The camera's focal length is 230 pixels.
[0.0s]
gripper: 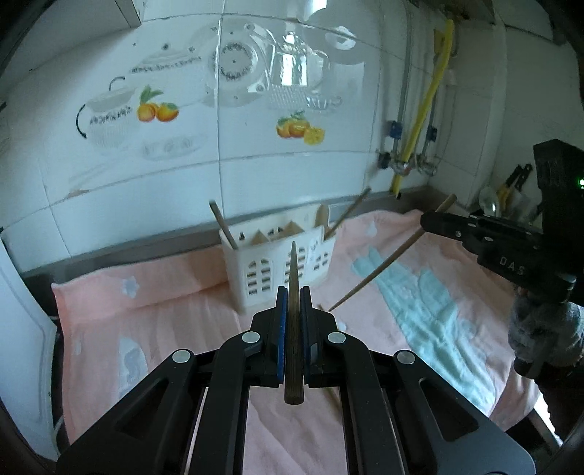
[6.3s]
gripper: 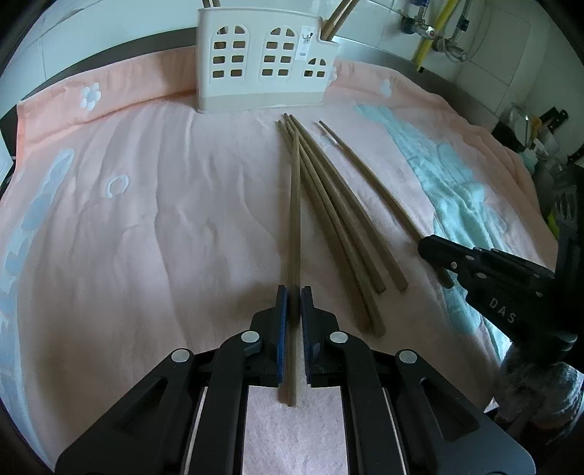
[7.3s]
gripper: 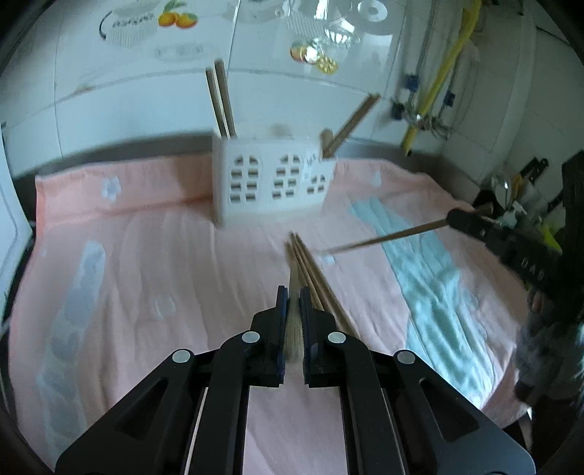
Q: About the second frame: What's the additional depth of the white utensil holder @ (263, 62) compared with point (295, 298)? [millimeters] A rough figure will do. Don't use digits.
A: Eighty-five millimetres
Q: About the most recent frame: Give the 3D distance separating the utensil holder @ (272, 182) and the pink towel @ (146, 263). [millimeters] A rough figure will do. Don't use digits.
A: Two hundred ten millimetres
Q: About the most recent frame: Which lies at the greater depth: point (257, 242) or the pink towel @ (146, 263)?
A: Point (257, 242)
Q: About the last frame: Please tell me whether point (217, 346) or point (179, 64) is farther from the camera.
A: Point (179, 64)
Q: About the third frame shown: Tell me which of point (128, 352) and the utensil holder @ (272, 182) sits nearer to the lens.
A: Point (128, 352)
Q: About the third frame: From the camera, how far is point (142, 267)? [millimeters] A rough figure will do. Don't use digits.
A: Two hundred forty-seven millimetres
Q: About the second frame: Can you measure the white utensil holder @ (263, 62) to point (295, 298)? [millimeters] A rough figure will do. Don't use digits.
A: Two hundred sixty-eight millimetres
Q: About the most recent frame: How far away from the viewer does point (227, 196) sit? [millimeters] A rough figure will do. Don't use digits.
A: Two hundred ninety-nine millimetres
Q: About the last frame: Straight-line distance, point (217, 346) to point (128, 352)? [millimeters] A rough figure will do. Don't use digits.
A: One hundred two millimetres
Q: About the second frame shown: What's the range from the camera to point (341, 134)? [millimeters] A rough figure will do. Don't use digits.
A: Two hundred sixty-one millimetres
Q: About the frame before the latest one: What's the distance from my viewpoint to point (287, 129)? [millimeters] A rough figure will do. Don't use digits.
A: Two hundred forty millimetres
